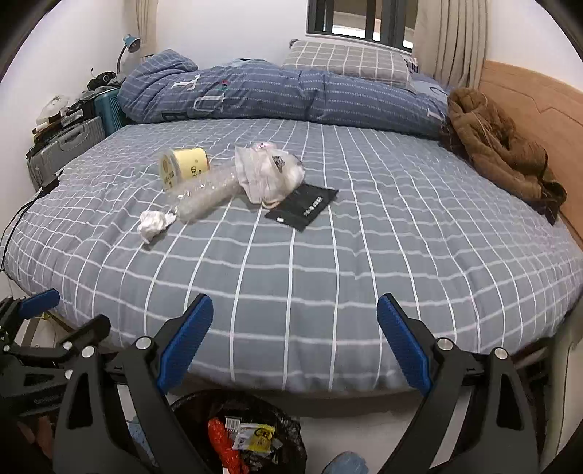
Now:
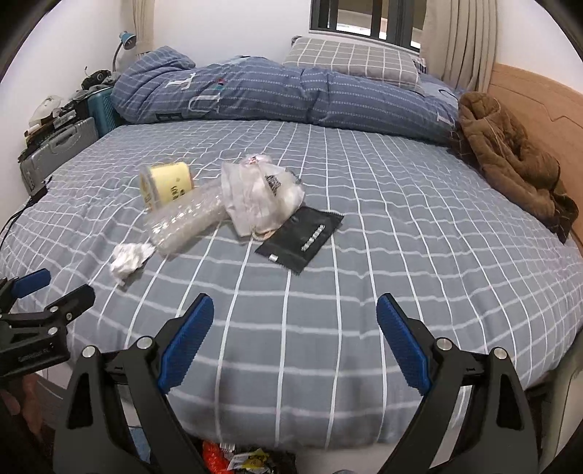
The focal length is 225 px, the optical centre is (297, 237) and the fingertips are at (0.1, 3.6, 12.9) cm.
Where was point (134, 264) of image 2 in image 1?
[160, 225]
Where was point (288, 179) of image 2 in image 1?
[291, 160]
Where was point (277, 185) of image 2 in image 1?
[282, 164]
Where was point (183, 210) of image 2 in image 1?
[203, 183]
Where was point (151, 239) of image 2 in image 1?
[172, 209]
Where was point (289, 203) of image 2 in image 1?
[291, 180]
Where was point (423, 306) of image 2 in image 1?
[410, 258]
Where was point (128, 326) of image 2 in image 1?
[152, 276]
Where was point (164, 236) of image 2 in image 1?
[187, 203]
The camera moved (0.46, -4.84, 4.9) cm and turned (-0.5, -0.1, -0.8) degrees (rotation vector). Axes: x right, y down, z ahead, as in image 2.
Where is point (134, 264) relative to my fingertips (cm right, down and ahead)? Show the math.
Same point in image 1: (160, 225)
Lens distortion: too large to triangulate
Estimated depth ≈ 19.8 cm
Right of the camera ≈ -17.8 cm
Down from the camera ≈ 2.9 cm
Offset = (right, down, depth) − fingertips = (-17.8, 2.9, 19.8) − (0.1, 3.6, 12.9) = (-17.9, -0.7, 6.9) cm
Would closing now pinch that exact spot? no
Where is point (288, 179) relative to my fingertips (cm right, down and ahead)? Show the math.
Same point in image 1: (291, 160)
Lens distortion: too large to triangulate
Estimated depth ≈ 29.3 cm
Right of the camera ≈ -1.1 cm
Down from the camera ≈ -7.8 cm
Offset = (right, down, depth) − fingertips = (-1.1, -7.8, 29.3) − (0.1, 3.6, 12.9) = (-1.2, -11.4, 16.4) cm
Would closing now pinch that exact spot? no
